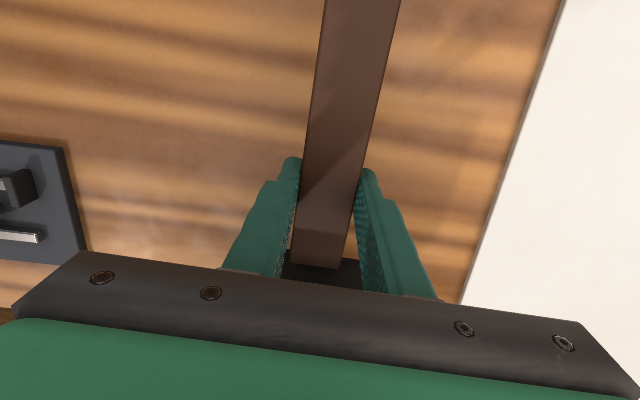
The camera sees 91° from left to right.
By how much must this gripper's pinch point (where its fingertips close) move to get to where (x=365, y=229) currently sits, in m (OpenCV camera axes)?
(0.016, 0.027, -0.062)

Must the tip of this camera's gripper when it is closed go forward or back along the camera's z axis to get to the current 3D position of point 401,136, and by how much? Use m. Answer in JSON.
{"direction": "forward", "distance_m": 0.067}

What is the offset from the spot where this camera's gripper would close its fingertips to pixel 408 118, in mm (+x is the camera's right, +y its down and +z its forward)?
(70, -56, 60)

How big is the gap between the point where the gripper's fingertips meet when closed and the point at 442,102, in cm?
12.9

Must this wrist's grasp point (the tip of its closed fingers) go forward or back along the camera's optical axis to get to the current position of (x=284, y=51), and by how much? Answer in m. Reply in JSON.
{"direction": "forward", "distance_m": 0.040}

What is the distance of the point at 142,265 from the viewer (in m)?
0.075

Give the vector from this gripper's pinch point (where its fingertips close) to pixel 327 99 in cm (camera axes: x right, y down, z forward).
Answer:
(-0.1, -3.9, -4.4)

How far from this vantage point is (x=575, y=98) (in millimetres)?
250

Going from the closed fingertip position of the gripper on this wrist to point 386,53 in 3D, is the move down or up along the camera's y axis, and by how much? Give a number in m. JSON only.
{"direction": "up", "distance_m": 0.058}

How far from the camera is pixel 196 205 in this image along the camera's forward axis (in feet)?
1.015

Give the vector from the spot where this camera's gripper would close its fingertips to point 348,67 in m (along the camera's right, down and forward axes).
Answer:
(0.009, -0.052, -0.051)

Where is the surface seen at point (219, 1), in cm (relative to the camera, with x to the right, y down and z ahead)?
(-7.5, -14.8, 23.5)

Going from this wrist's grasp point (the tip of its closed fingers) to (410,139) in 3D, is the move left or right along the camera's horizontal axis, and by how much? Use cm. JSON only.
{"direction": "right", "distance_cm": 7.4}

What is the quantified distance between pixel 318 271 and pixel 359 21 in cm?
14.4

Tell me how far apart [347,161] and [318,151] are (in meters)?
0.017

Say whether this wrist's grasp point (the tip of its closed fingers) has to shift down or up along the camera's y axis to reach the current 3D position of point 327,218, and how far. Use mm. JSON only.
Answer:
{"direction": "down", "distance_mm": 25}

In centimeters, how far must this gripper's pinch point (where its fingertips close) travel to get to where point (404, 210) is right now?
12.7

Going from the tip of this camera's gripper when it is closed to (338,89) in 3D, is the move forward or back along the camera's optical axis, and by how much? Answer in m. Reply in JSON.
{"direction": "back", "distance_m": 0.046}

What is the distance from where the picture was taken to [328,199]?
0.189 m

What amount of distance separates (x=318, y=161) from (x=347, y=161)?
1.6 centimetres
